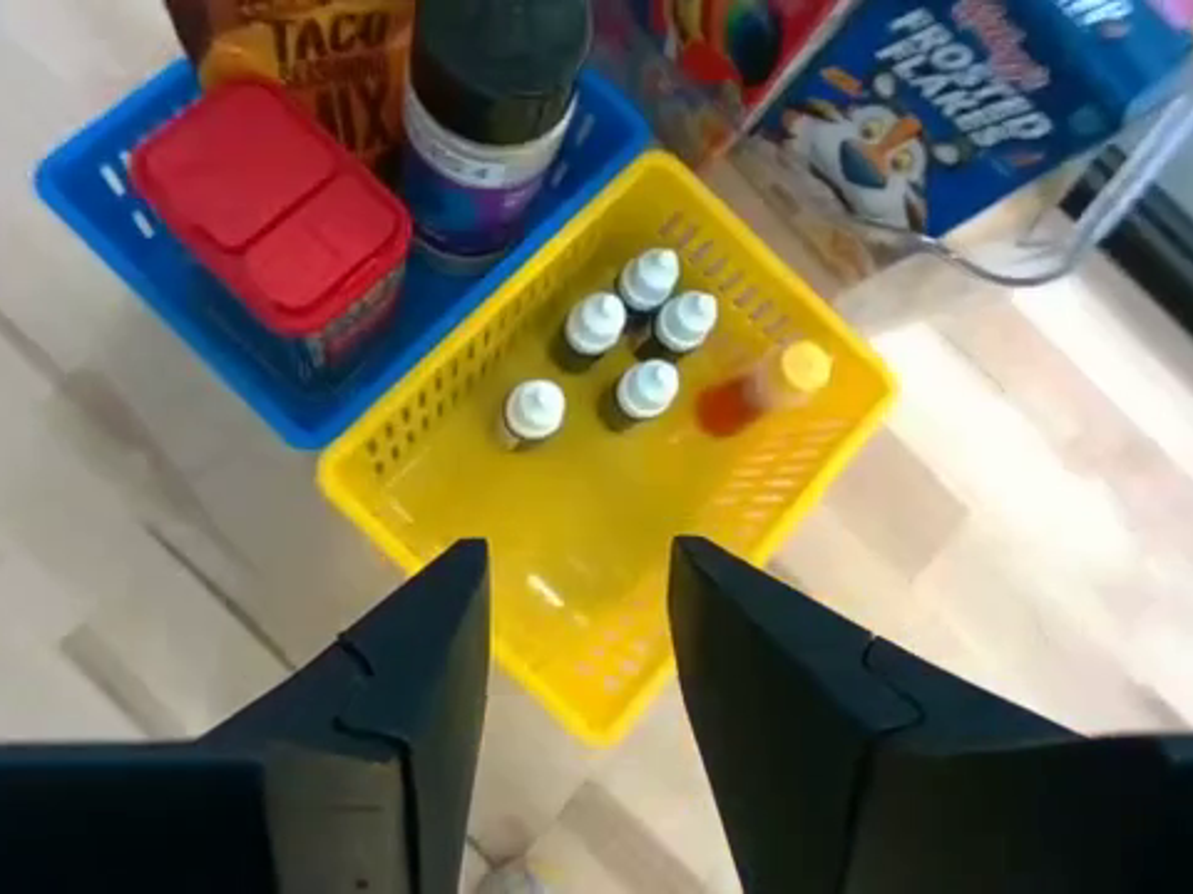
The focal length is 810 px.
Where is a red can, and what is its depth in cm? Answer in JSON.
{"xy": [284, 214], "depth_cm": 20.6}
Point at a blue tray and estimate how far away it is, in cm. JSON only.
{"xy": [85, 187], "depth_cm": 23.3}
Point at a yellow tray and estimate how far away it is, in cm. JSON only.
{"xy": [582, 505], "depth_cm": 29.0}
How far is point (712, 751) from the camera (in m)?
0.09
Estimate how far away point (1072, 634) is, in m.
0.32
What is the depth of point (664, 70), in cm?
29.2
